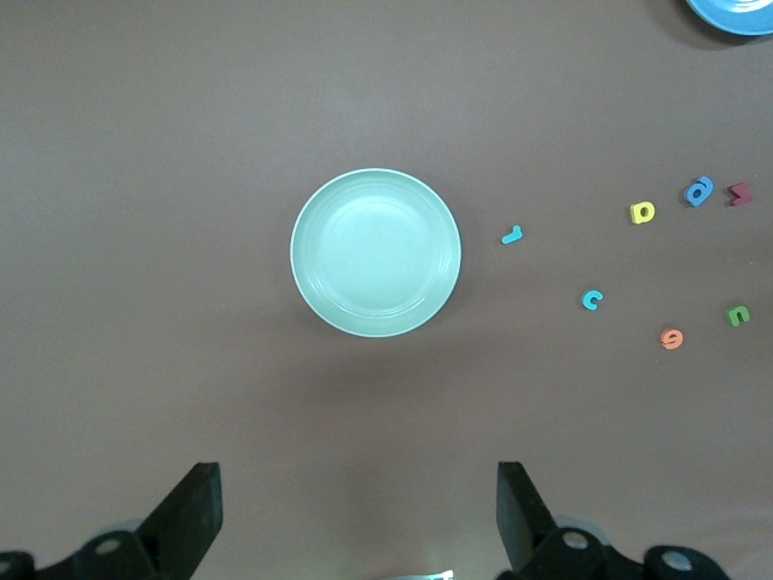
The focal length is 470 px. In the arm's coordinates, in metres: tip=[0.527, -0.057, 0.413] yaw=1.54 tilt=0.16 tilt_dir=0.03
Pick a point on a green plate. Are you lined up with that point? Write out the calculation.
Green plate: pixel (375, 247)
Going straight down, the gripper lands at: (378, 264)
Gap right in the picture ~ -0.004 m
Gap up in the picture ~ 0.021 m
Picture right, in the arm's axes = (cos(yaw), sin(yaw)) = (cos(1.54), sin(1.54)) = (0.031, 1.000)
Picture up, in the arm's axes = (-sin(yaw), cos(yaw)) = (-1.000, 0.031)
Move = gap right * picture right + gap up * picture up = -0.004 * (0.031, 1.000) + 0.021 * (-1.000, 0.031) = (-0.021, -0.003) m
New position = tip + move = (0.527, -0.057) + (-0.021, -0.003) = (0.506, -0.060) m
Length of the move = sqrt((-0.021)**2 + (-0.003)**2) = 0.021 m
Lined up (within 0.02 m)? 0.021 >= 0.02, so no
